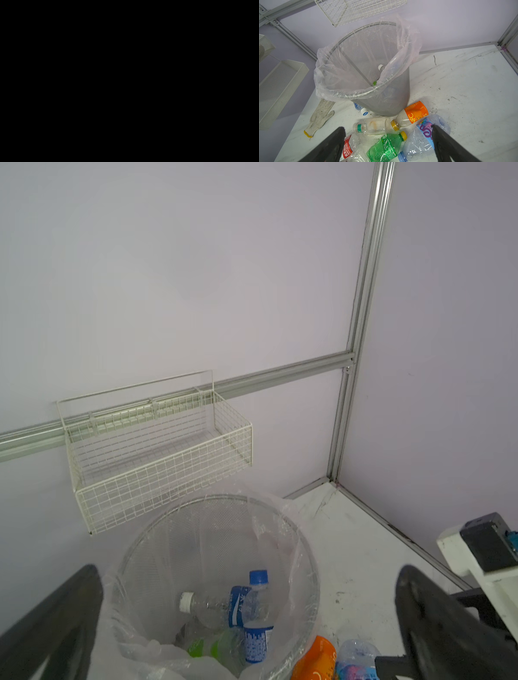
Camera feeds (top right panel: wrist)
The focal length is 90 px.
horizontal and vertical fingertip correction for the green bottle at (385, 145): 3 mm left / 255 mm down
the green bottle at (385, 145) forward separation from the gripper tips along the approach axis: 124 mm
